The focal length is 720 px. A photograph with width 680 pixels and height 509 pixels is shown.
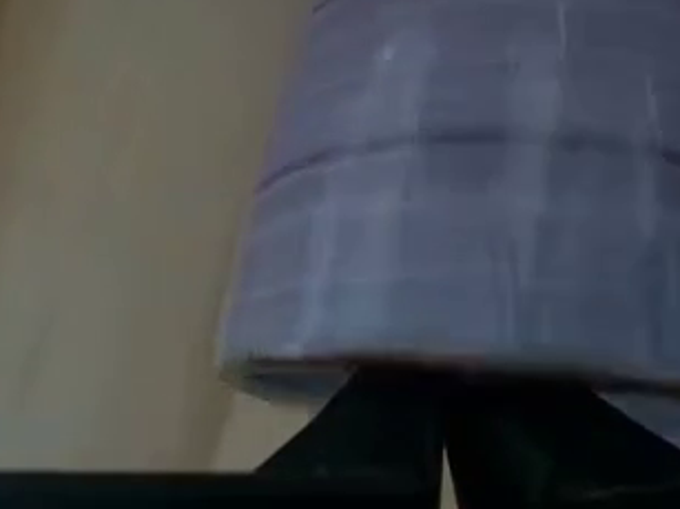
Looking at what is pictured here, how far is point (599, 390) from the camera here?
74 millimetres

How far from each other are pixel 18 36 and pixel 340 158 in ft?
0.602

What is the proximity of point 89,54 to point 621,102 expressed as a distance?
182 mm

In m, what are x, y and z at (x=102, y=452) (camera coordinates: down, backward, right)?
(0.055, -0.208, -0.066)

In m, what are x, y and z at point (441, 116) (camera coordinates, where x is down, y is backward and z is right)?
(-0.015, -0.078, 0.011)

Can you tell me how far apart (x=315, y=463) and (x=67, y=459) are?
173 mm

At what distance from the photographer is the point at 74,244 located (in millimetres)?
215

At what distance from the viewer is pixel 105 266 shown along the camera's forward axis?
211 mm

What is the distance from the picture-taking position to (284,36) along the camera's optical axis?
191mm

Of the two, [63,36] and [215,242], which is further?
[63,36]

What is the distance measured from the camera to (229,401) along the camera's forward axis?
0.632 ft

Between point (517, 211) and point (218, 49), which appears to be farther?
point (218, 49)

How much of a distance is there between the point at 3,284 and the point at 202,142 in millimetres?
80

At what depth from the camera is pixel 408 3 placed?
8.7 centimetres

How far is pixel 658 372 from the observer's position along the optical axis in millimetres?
69

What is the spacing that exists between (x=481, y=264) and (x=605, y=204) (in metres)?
0.014

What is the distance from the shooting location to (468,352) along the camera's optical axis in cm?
7.2

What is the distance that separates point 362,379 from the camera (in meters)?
0.079

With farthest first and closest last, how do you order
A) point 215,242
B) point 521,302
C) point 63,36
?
point 63,36 > point 215,242 > point 521,302

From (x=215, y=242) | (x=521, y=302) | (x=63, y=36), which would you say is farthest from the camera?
(x=63, y=36)

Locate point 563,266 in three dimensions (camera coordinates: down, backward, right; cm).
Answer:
(0.1, -7.0, 2.2)

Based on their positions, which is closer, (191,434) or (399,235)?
(399,235)

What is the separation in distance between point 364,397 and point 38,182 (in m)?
0.178
